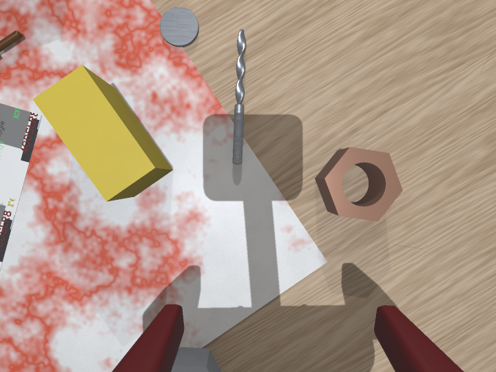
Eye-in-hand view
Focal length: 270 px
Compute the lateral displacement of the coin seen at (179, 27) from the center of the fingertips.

56mm to the left or so.

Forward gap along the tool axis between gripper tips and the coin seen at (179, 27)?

Around 85mm to go.

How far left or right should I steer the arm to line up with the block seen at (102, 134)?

My estimate is 84mm to the left.

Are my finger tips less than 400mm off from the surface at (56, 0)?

yep

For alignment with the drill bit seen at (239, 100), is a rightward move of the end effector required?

nope

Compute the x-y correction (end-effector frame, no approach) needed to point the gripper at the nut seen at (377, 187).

61mm to the right and 43mm up.

